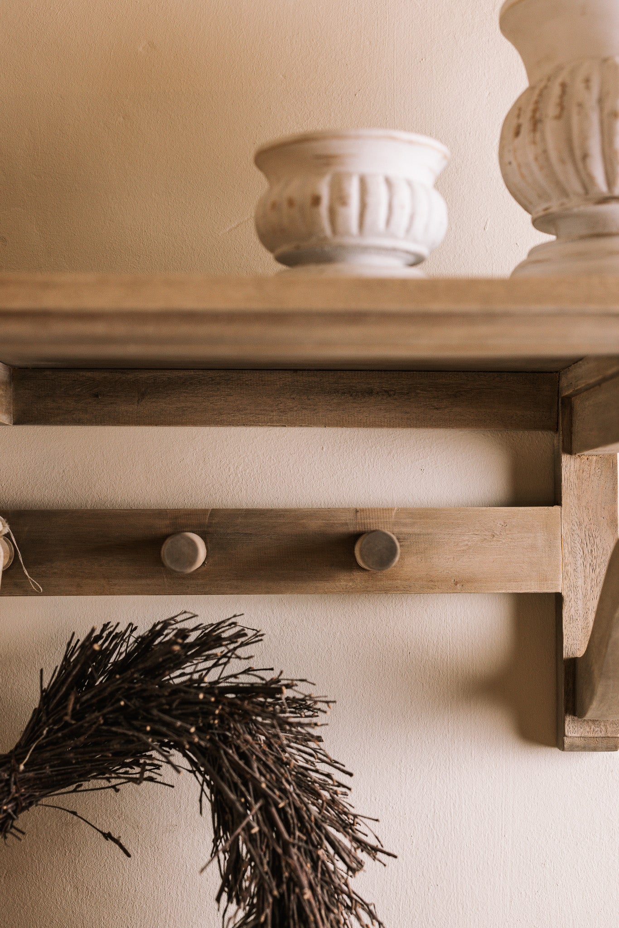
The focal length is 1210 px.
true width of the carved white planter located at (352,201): 16.0 centimetres
